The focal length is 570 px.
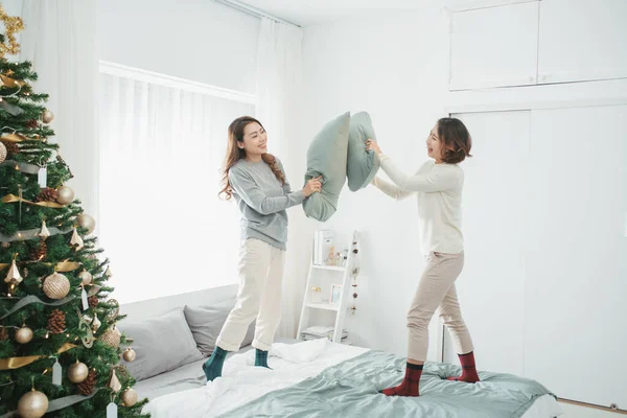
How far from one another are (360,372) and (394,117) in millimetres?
2019

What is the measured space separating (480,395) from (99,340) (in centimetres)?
162

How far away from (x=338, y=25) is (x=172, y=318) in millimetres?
2502

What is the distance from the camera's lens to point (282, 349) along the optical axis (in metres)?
3.04

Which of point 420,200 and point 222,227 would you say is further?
point 222,227

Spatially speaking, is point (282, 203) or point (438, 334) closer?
point (282, 203)

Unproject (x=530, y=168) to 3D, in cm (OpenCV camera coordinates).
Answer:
(138, -26, 364)

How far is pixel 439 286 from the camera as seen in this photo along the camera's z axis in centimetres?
261

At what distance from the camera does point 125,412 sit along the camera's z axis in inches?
62.6

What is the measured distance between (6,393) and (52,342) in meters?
0.15

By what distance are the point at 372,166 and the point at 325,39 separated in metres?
2.01

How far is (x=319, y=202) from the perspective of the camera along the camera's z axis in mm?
2691

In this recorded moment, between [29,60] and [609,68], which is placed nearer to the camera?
[29,60]

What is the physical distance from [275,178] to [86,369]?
5.19 feet

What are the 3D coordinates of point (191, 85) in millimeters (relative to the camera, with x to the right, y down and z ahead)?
(-779, -792, 3650)

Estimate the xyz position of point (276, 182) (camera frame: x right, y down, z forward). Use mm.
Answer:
(-187, -134, 2871)

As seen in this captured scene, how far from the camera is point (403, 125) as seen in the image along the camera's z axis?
160 inches

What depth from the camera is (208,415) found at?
2.21 meters

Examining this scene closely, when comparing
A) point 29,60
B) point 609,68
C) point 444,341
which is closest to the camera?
point 29,60

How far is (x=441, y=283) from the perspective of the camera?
2.61 m

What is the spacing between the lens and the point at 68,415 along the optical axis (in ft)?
4.73

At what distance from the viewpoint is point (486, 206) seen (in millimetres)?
3816

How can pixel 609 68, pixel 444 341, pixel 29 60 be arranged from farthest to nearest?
pixel 444 341 > pixel 609 68 > pixel 29 60
